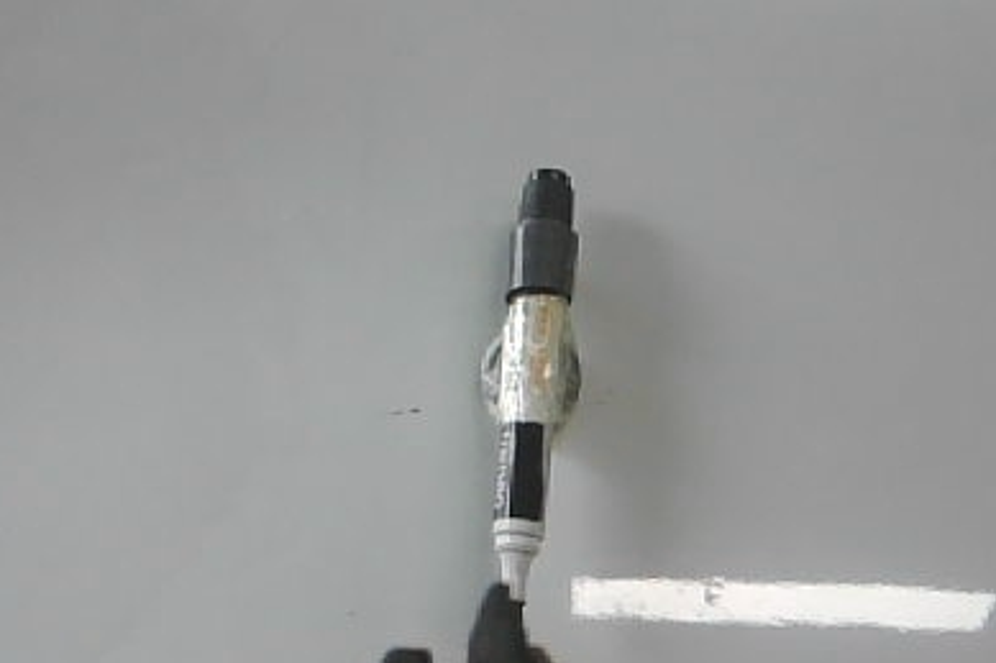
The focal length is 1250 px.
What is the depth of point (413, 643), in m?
0.368
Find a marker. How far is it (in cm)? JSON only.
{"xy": [528, 377], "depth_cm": 36.4}
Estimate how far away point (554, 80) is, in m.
0.403
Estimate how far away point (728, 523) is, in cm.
37.4
